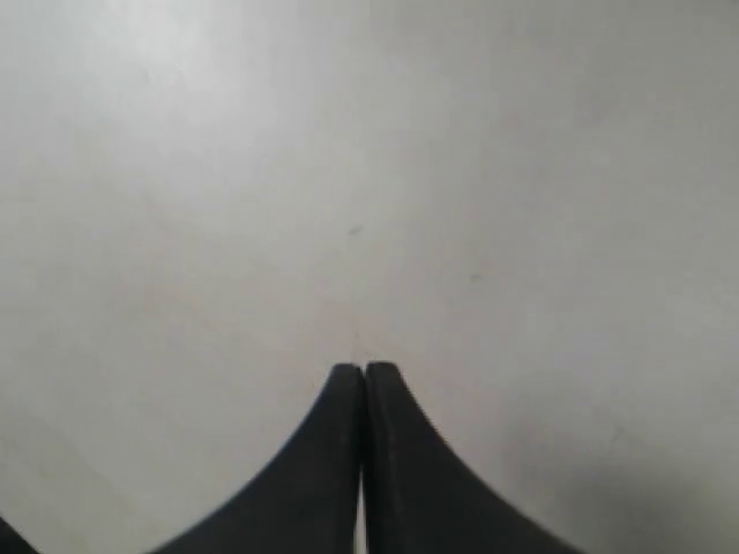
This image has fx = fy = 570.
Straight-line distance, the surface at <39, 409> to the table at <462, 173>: 182 millimetres.
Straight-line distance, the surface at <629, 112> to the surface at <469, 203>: 48 millimetres.
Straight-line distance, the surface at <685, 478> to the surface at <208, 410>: 145 millimetres.
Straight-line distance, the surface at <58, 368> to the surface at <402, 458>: 184 millimetres.
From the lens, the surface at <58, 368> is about 217 millimetres away.
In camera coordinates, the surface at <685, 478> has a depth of 149 millimetres.
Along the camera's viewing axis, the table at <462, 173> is 168 millimetres out.
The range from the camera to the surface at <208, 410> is 196 millimetres.
